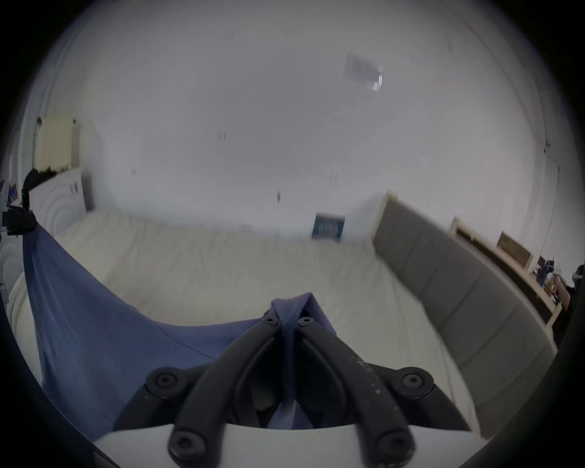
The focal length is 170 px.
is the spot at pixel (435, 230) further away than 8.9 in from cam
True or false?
true
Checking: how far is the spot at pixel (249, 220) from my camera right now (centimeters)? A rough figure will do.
It's roughly 93 cm from the lens.
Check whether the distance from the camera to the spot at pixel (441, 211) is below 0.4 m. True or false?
false
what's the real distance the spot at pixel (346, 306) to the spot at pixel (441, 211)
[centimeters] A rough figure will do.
114 cm or so.
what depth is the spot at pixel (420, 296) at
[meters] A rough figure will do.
The depth is 0.49 m.
